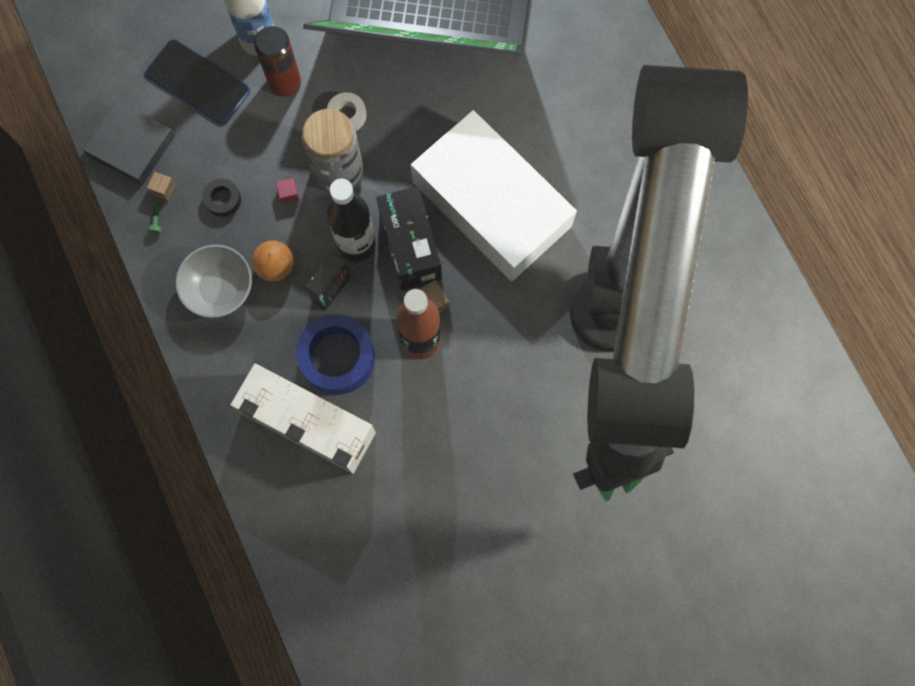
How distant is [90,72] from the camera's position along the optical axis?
1713 millimetres

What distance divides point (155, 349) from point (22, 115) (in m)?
0.623

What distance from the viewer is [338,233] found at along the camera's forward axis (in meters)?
1.522

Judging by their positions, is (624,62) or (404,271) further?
(624,62)

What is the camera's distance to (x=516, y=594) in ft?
5.034

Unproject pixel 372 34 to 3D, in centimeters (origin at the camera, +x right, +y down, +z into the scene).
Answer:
(-12.3, -44.5, 153.7)

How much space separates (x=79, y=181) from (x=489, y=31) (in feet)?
3.522

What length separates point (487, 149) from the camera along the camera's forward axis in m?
1.607

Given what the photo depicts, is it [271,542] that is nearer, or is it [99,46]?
[271,542]

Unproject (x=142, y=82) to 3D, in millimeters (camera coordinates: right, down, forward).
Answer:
(-505, -418, 1710)

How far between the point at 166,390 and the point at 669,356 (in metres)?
1.380

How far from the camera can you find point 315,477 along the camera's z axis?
5.152 feet

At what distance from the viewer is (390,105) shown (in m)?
1.703

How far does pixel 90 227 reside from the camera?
90.47 inches

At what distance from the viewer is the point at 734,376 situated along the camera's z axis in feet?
5.270

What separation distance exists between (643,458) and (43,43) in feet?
3.909

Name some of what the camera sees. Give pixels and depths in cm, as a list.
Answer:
- box [409, 238]: 157.2 cm
- bowl [213, 280]: 163.3 cm
